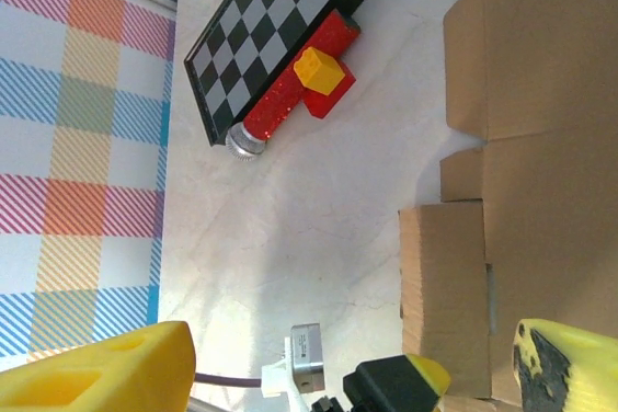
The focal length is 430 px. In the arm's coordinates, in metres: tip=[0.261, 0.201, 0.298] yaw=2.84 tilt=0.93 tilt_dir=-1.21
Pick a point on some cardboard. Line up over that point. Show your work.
Cardboard: pixel (592, 102)
Where the gripper would land: (604, 294)
Offset right in the image ~ 0.010 m (measured in the arm's xy plane; from this camera angle, the point appears left of the landing spot)
Offset up in the image ~ 0.142 m
Image right, in the arm's axes = (cos(yaw), sin(yaw)) = (cos(2.84), sin(2.84)) = (-0.955, 0.297)
Image up, in the arm's axes = (-sin(yaw), cos(yaw)) = (-0.297, -0.955)
Move = offset right * image right + offset up * image up = 0.010 * (-0.955, 0.297) + 0.142 * (-0.297, -0.955) = (-0.052, -0.133) m
Target = tip + move = (0.261, 0.201) + (-0.052, -0.133) = (0.209, 0.068) m
Distance to move = sqrt((-0.052)**2 + (-0.133)**2) = 0.143 m
Lined up to begin with (within 0.02 m)? 0.143 >= 0.02, so no
